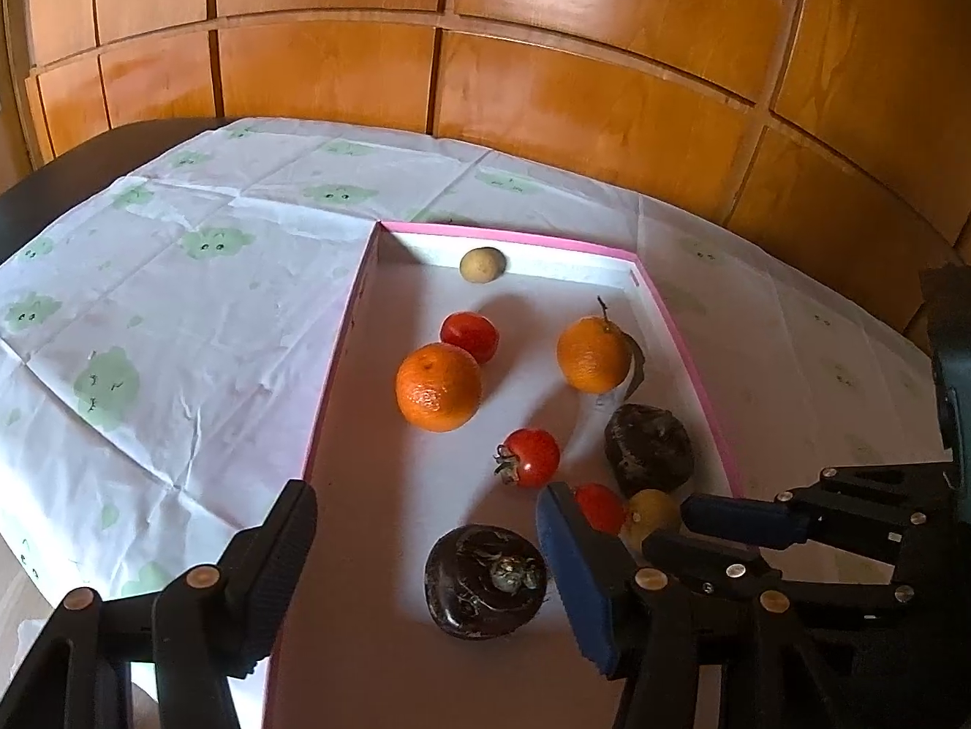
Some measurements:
Find the true width of the large orange at (438, 378). A rough figure will do.
Answer:
Side to side, the width of the large orange at (438, 378) is about 4 centimetres.
Is the small pale yellowish round fruit at (483, 266) farther from the camera than the dark fruit at (483, 574), or is it the other way around?
Answer:
Comparing the small pale yellowish round fruit at (483, 266) with the dark fruit at (483, 574), the object at greater depth is the small pale yellowish round fruit.
The large orange at (438, 378) is how far from the camera? A rough figure will do.
Answer:
The camera is separated from the large orange at (438, 378) by 19 centimetres.
dist the small pale yellowish round fruit at (483, 266) to the dark fruit at (483, 574)? A rough figure will do.
Answer:
The estimated distance from the dark fruit at (483, 574) to the small pale yellowish round fruit at (483, 266) is 20 centimetres.
